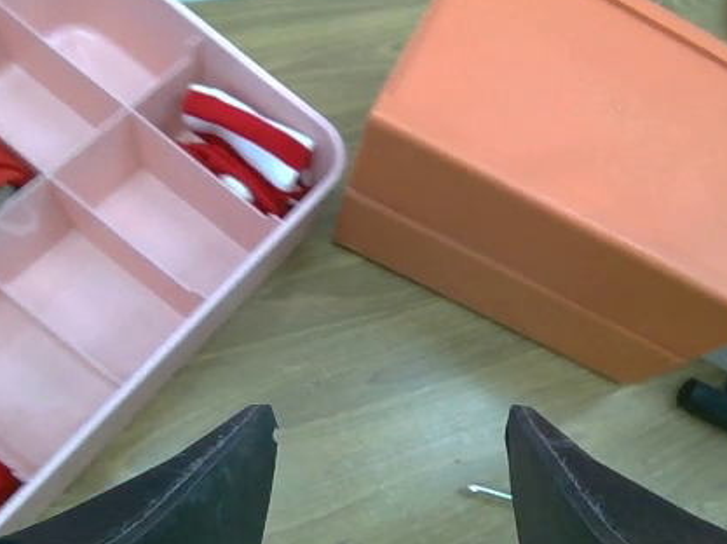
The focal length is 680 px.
pink tray (x, y): column 81, row 283
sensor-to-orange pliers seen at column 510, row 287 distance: no orange pliers visible
pixel column 318, row 210 distance from pixel column 527, row 182: 5 in
range to pixel column 138, row 115: 16 in
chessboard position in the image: no chessboard in view
